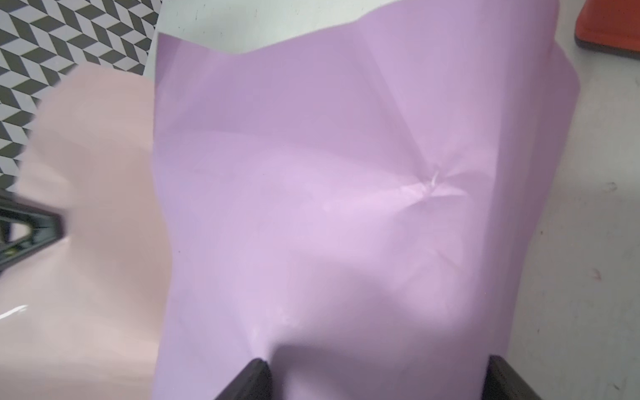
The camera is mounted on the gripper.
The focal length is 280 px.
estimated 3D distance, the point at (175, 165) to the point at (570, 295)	18 cm
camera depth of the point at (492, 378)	7 cm
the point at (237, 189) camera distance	11 cm
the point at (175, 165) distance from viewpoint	14 cm
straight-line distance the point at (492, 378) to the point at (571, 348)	6 cm
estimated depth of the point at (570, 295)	10 cm
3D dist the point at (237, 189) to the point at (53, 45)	65 cm
